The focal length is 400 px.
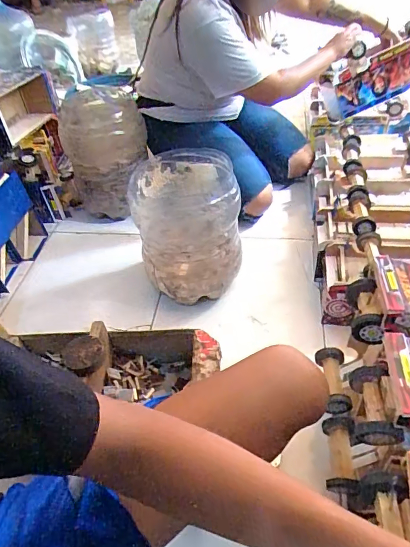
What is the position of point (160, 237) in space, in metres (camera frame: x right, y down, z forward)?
(-0.096, -0.077, 0.864)

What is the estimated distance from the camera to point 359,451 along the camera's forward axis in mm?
612

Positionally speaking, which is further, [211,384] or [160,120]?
[160,120]

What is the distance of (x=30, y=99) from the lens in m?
1.324

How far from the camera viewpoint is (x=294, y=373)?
0.461 m

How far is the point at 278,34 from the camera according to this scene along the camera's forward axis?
187.1 cm

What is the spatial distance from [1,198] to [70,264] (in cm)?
24.9

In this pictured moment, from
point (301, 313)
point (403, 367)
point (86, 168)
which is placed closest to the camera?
point (403, 367)

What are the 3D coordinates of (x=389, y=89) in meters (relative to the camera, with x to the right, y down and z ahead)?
(0.524, -0.524, 1.150)

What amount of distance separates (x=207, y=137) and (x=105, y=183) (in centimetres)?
32.4

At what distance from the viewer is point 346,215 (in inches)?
38.82

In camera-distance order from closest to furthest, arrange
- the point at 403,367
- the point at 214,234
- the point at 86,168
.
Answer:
the point at 403,367 → the point at 214,234 → the point at 86,168

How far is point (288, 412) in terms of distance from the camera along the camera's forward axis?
45.3 centimetres

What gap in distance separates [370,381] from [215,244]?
484 millimetres

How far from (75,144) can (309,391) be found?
0.990 metres

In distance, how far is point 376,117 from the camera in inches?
52.40

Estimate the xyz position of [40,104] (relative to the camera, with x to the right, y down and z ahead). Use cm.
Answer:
(-54.2, -55.6, 132.9)

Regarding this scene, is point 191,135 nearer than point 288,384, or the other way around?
point 288,384

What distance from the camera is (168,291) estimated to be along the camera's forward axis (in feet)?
3.144

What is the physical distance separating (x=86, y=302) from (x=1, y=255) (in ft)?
0.868

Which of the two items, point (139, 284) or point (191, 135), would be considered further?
point (191, 135)

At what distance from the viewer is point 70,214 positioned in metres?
1.256

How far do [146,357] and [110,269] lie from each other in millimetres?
481
